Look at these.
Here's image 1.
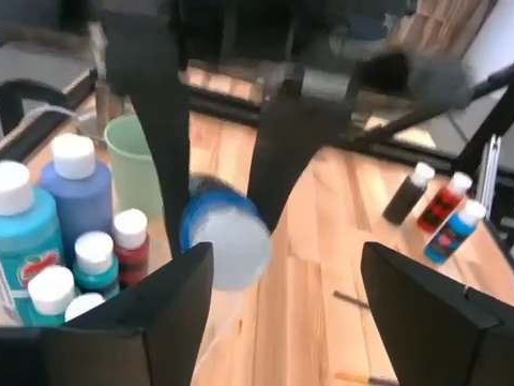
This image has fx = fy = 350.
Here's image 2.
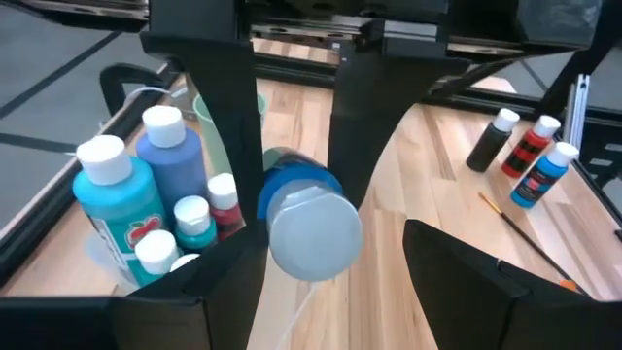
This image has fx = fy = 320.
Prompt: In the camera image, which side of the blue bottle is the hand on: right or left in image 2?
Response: Right

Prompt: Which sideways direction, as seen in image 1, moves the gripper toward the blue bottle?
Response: Left

